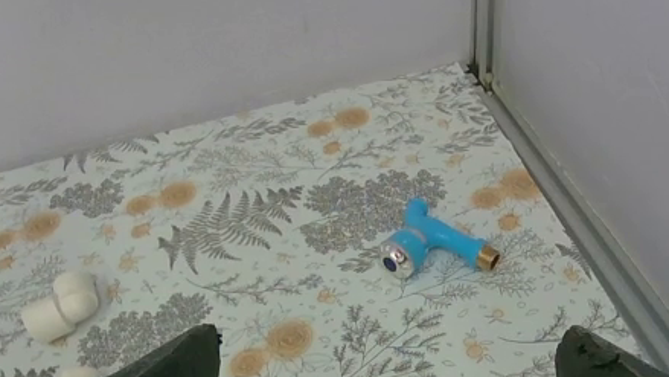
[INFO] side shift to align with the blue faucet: Right 0.7 inches
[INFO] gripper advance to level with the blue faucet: 10.4 inches
